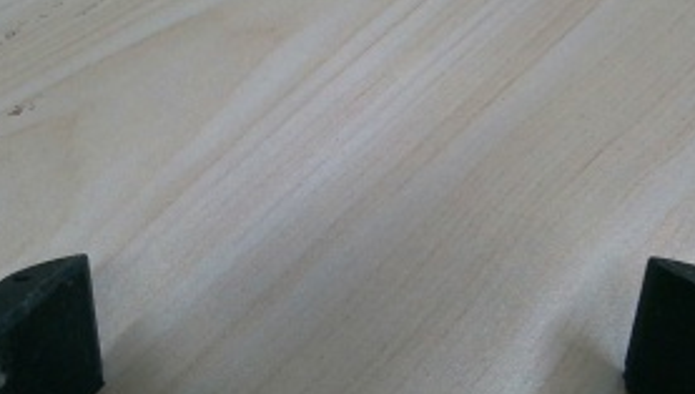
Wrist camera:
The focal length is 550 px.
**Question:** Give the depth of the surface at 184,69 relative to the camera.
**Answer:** Around 13.0 cm.

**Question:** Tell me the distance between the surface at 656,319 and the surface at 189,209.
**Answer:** They're about 8.7 cm apart.

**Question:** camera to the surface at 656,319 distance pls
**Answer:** Depth: 8.9 cm.

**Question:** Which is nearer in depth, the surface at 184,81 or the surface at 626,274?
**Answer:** The surface at 626,274, I think.

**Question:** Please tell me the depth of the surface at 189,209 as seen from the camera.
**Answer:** I'd estimate 11.1 cm.

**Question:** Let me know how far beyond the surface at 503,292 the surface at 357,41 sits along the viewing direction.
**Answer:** Roughly 3.3 cm.

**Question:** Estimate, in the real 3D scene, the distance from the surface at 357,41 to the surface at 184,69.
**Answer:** ~4.2 cm

